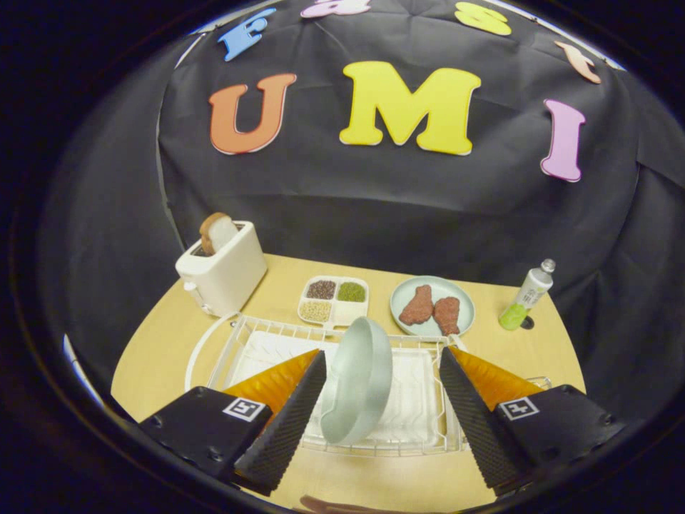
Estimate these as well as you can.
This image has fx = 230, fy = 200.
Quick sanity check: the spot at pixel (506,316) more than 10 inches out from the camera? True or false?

true

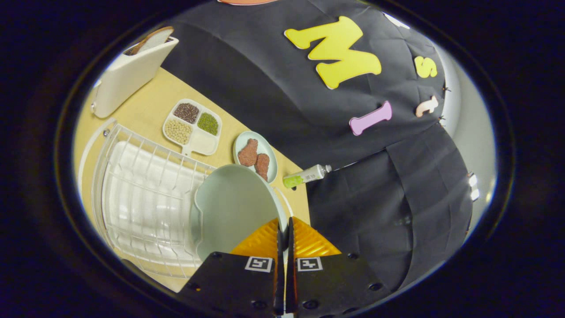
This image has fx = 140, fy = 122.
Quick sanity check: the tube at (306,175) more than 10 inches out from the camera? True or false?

true

